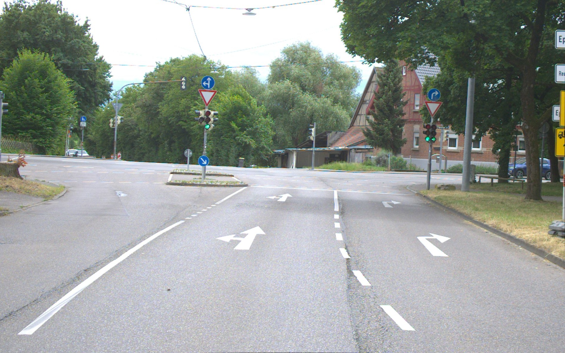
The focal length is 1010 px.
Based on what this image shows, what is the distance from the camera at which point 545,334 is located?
9.09m

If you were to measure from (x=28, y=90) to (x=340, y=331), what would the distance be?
6296 centimetres

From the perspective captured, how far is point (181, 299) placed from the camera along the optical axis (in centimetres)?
1055

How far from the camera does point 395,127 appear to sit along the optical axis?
253ft

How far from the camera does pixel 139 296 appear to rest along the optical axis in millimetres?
10857

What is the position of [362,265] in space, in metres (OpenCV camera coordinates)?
(1.15, 1.30, 14.15)

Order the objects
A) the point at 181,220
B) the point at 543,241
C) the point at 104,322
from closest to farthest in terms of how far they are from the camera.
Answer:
the point at 104,322, the point at 543,241, the point at 181,220

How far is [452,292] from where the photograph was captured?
38.3 feet

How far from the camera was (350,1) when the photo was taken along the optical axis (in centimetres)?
3133

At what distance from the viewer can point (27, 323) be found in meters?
8.91

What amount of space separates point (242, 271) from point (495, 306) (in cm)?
370

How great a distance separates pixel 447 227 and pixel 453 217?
3.55 m

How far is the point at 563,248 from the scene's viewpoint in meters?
16.1

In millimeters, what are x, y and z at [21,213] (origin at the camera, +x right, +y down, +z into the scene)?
(-5638, 883, 21959)

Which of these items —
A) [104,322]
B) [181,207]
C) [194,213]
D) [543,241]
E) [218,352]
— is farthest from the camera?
[181,207]

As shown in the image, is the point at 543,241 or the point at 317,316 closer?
the point at 317,316

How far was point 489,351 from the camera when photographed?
816cm

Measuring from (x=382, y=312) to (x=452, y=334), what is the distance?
1245 millimetres

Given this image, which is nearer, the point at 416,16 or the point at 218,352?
the point at 218,352

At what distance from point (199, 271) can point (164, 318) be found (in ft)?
12.3

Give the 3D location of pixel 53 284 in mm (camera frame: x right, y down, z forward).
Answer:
(-2564, 1251, 11385)

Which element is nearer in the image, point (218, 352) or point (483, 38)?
point (218, 352)

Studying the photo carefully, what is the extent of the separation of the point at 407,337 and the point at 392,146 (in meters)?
70.0
